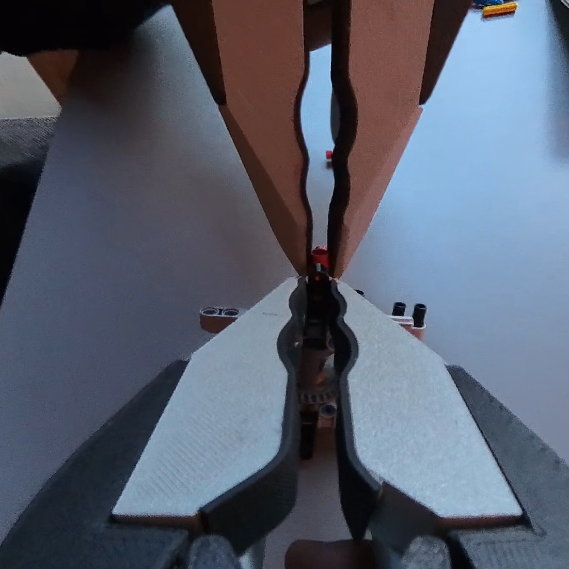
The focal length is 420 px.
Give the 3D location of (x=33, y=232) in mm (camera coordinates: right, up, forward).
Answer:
(-141, 27, 256)

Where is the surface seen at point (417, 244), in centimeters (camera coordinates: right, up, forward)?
(7.4, 2.0, 22.3)

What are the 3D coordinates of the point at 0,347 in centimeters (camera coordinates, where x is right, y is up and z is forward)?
(-14.3, -3.4, 22.3)

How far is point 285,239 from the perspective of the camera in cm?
15.1

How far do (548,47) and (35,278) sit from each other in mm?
349

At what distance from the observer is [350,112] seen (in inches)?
5.37

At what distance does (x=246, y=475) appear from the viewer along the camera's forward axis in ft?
0.222

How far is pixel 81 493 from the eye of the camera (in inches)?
2.64

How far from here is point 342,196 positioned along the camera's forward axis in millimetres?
145

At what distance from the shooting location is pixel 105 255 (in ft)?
0.796

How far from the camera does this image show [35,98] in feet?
4.573

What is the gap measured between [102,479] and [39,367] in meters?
0.173

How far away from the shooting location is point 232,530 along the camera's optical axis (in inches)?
2.52

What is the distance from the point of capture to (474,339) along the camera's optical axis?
0.195m
